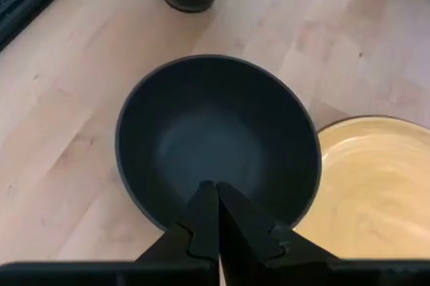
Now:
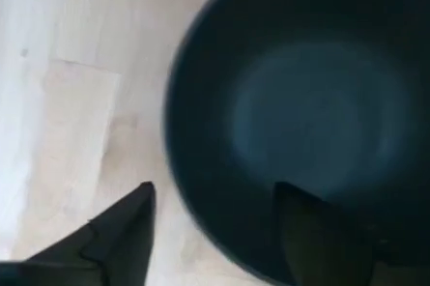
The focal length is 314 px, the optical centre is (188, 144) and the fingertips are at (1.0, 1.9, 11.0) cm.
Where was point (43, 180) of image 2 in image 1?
[3, 160]
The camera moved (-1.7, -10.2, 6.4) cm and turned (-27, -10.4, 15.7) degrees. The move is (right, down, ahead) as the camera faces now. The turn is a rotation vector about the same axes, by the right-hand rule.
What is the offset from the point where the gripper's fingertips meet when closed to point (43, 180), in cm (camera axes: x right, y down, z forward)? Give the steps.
In image 1: (3, 160)
Lens distortion: small
Corrected for the turn = (3, 160) rotated by (27, 10.4, -15.7) degrees = (56, 54)
Parallax in y = 54 - 180 = -126 px
Pixels from centre = 54 - 144 = -90 px
Depth = (focal length * move down - pixels from centre * move ahead) / parallax = (314 * (-10.2) - (-90) * 6.4) / (-126) = (-3202.8 - (-576)) / (-126) = -2626.8 / (-126) = 20.8 cm
Right of the camera = (x - centre x) * depth / focal length = (43 - 188) * 20.8 / 314 = -9.6 cm
Down from the camera = (y - centre y) * depth / focal length = (180 - 144) * 20.8 / 314 = 2.4 cm
From the fingertips = (right, down, depth) - fingertips = (-9.6, 2.4, 20.8) - (1.0, 1.9, 11.0) = (-10.6, 0.5, 9.8) cm
Would the fingertips close on that exact spot? no
